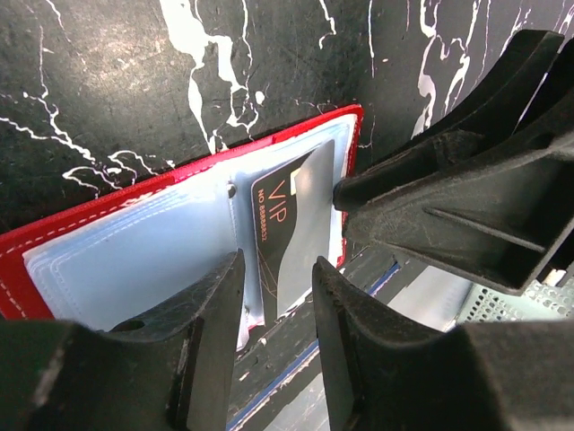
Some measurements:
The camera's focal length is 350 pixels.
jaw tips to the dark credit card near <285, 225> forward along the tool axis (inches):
0.8
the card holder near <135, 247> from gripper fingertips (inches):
2.2
